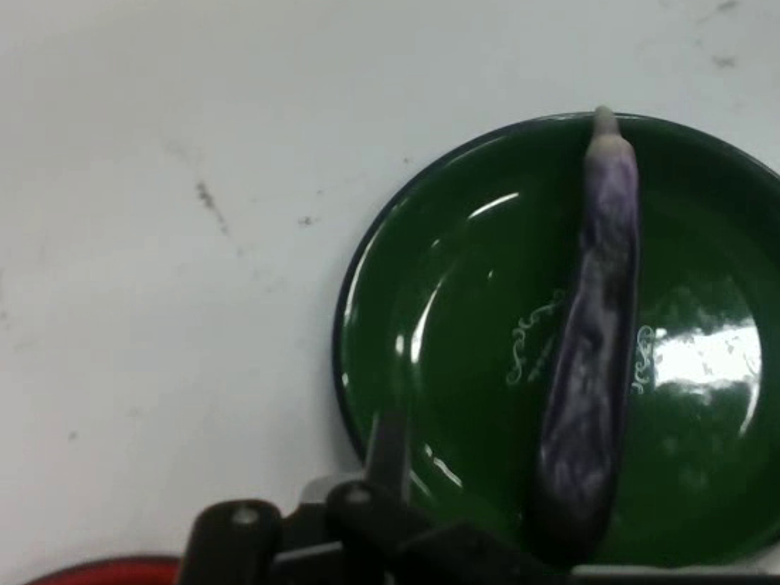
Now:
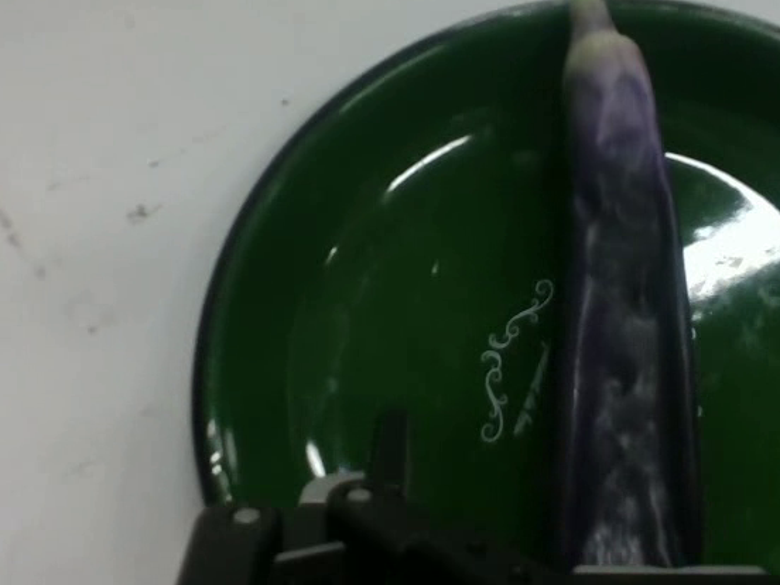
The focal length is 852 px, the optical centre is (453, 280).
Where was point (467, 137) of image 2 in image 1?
[519, 192]
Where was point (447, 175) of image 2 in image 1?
[505, 215]
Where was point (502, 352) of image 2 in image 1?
[526, 330]
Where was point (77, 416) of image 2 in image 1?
[255, 341]
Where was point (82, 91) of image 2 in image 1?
[276, 141]
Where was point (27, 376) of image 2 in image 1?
[226, 315]
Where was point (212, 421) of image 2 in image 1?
[343, 345]
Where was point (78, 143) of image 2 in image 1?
[270, 174]
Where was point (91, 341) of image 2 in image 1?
[268, 297]
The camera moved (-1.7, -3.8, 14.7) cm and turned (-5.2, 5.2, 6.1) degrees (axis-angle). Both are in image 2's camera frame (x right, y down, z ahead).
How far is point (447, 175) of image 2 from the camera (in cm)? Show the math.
In image 1: (505, 215)
Lens distortion: small
With the camera's turn undone = (505, 215) rotated by (5.2, -5.2, -6.1) degrees = (416, 136)
Parallax in y = 136 − 175 = -39 px
Pixels from centre = 136 − 280 = -144 px
Depth = (focal length × move down − pixels from centre × move ahead) / parallax = (852 × (-3.8) − (-144) × 14.7) / (-39) = (-3237.6 − (-2116.8)) / (-39) = -1120.8 / (-39) = 28.7 cm
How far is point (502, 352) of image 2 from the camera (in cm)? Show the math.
In image 1: (526, 330)
Lens distortion: small
With the camera's turn undone = (526, 330) rotated by (5.2, -5.2, -6.1) degrees = (449, 249)
Parallax in y = 249 − 352 = -103 px
Pixels from centre = 249 − 280 = -31 px
Depth = (focal length × move down − pixels from centre × move ahead) / parallax = (852 × (-3.8) − (-31) × 14.7) / (-103) = (-3237.6 − (-455.7)) / (-103) = -2781.9 / (-103) = 27.0 cm
